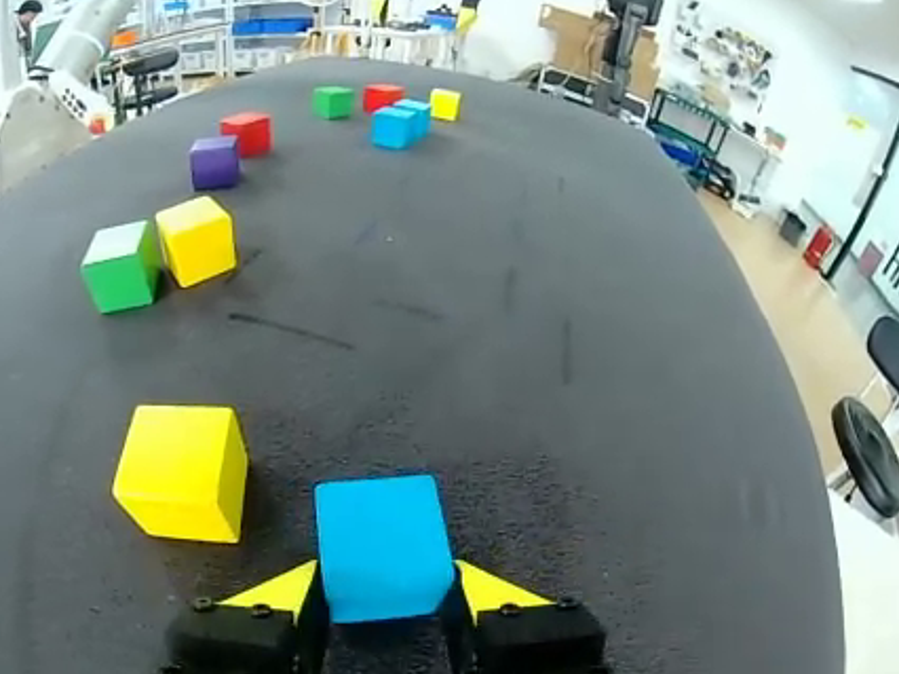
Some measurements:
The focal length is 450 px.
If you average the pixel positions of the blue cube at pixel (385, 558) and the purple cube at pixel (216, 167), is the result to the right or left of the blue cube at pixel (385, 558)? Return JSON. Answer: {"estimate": "left"}
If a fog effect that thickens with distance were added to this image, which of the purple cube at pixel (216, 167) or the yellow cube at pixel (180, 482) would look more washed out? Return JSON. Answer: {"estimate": "the purple cube"}
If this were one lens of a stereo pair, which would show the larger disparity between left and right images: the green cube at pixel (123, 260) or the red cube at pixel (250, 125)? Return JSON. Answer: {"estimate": "the green cube"}
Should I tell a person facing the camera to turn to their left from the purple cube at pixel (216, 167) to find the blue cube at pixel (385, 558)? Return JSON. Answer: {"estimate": "yes"}
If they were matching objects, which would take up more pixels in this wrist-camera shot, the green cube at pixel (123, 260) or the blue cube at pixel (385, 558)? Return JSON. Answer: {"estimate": "the blue cube"}
